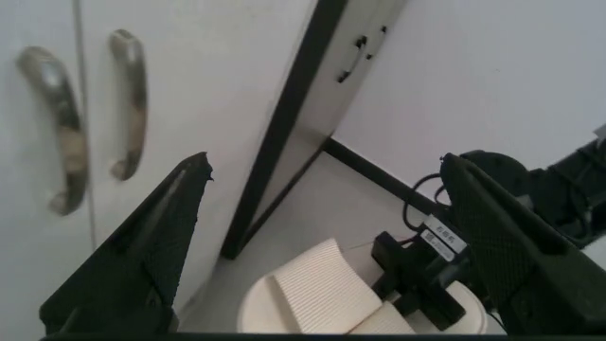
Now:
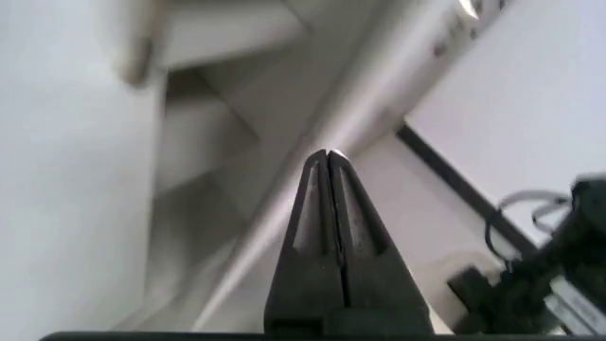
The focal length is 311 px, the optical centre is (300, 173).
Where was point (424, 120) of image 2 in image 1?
[350, 135]
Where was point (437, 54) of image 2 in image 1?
[343, 81]
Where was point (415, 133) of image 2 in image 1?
[344, 148]
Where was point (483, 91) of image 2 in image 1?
[392, 101]
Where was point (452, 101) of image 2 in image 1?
[368, 115]
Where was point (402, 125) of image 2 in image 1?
[332, 143]
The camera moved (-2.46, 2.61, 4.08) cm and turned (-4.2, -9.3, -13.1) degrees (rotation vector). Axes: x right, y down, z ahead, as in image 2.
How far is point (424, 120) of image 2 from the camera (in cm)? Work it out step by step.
Same point in image 1: (350, 135)
Lens distortion: small
Without the rotation = (350, 135) rotated by (4.2, 9.3, 13.1) degrees = (415, 129)
Disparity in x = 415 − 424 = -9 px, too small to triangulate
Estimated depth ≈ 114.0 cm
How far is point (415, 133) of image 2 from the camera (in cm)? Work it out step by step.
Same point in image 1: (344, 148)
Lens distortion: small
Without the rotation = (344, 148) rotated by (4.2, 9.3, 13.1) degrees = (405, 141)
Disparity in x = 405 − 415 = -10 px
Pixels from centre = 405 − 300 = 105 px
Depth = (focal length × move right − pixels from centre × move ahead) / disparity = (311 × (-2.46) − 105 × 4.08) / (-10) = (-765.06 − 428.4) / (-10) = -1193.46 / (-10) = 119.3 cm
